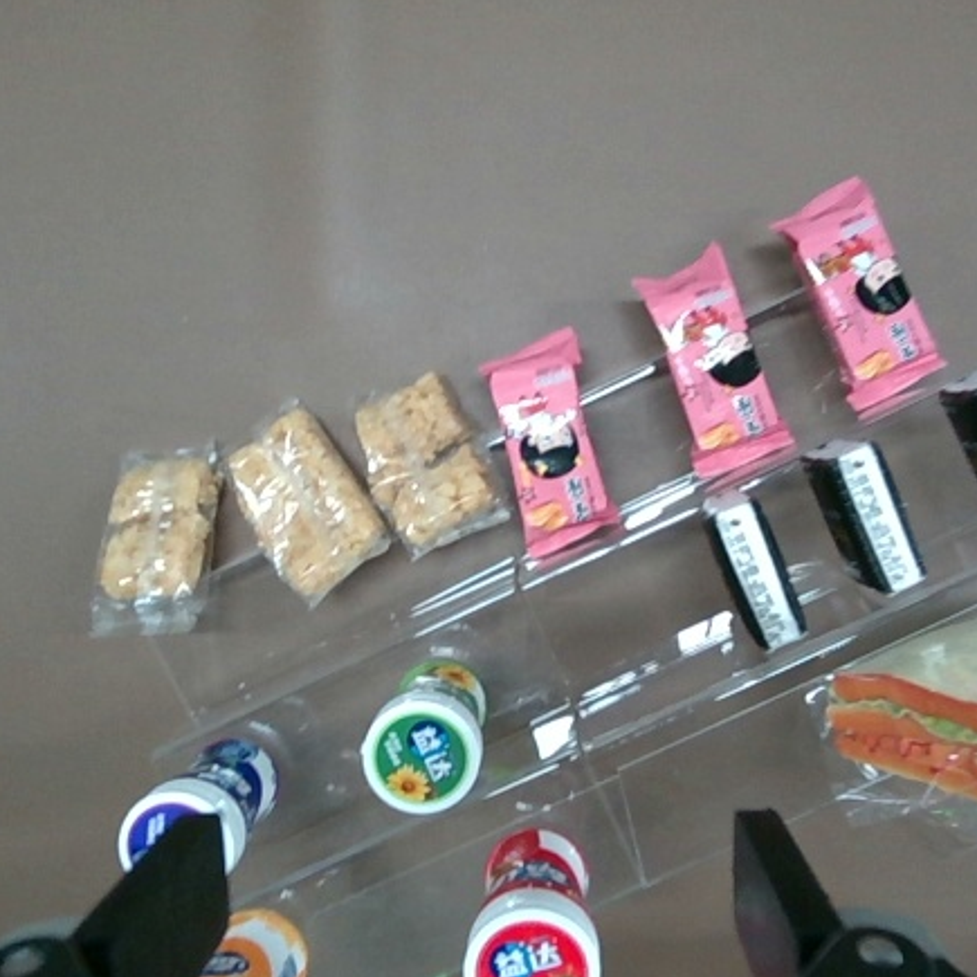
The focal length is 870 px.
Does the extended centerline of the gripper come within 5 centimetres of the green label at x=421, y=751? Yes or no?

no

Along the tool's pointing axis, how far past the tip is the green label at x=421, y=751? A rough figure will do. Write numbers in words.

twenty-four centimetres

